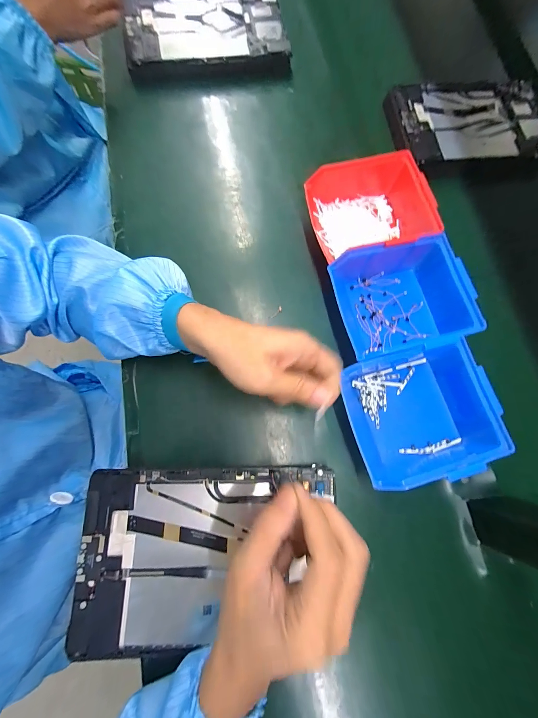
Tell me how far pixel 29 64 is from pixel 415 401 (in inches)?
24.78

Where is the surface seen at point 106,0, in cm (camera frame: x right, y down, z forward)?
(-21.1, -46.5, 37.4)

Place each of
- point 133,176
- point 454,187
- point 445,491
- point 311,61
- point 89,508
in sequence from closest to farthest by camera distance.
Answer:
point 89,508, point 445,491, point 133,176, point 454,187, point 311,61

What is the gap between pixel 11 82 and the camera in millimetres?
358

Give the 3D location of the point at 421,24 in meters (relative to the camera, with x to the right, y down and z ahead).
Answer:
(0.484, -1.060, 0.915)

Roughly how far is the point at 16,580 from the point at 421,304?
0.48 meters

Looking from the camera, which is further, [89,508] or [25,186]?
[25,186]

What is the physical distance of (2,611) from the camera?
212mm

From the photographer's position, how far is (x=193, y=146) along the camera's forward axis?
425mm

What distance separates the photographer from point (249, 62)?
44.1cm

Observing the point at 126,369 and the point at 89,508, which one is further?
the point at 126,369

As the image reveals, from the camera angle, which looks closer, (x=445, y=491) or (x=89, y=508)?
(x=89, y=508)

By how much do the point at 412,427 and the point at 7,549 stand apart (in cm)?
39.2

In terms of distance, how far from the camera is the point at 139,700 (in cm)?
23.1

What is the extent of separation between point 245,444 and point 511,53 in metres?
1.53

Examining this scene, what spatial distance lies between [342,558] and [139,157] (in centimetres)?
52.6

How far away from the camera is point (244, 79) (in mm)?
449

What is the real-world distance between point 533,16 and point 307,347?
1485mm

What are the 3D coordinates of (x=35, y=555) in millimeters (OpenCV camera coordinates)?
(-198, 166, 244)

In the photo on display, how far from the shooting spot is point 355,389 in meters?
0.34

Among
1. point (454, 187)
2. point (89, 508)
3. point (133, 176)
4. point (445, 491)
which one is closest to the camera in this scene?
point (89, 508)

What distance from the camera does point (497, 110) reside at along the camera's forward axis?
1.469 ft

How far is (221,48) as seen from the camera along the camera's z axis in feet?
1.44
